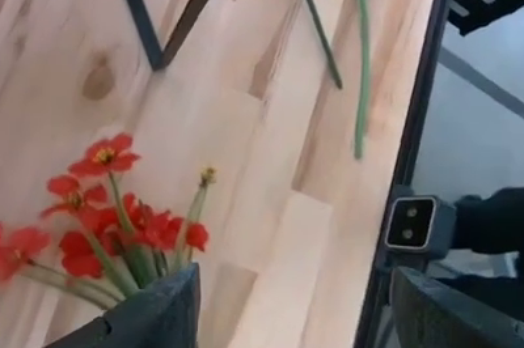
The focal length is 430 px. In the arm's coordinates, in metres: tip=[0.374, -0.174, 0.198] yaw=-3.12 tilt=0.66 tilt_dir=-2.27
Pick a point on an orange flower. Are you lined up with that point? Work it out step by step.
Orange flower: pixel (108, 157)
Where the gripper would land, going straight down: (144, 277)
Error right in the image ≈ -0.033 m
Error up in the image ≈ 0.064 m
Image right, in the arm's axes = (cos(yaw), sin(yaw)) = (cos(-3.12), sin(-3.12)) = (-1.000, -0.022)
Image up, in the arm's axes = (-sin(yaw), cos(yaw)) = (0.022, -1.000)
Move = error right · image right + error up · image up = -0.033 · (-1.000, -0.022) + 0.064 · (0.022, -1.000) = (0.034, -0.063) m
Target = tip + move = (0.374, -0.174) + (0.034, -0.063) = (0.408, -0.237) m
Length of the move = √(0.034² + (-0.063)²) = 0.072 m
Lined up (within 0.02 m)? 0.072 ≥ 0.02, so no
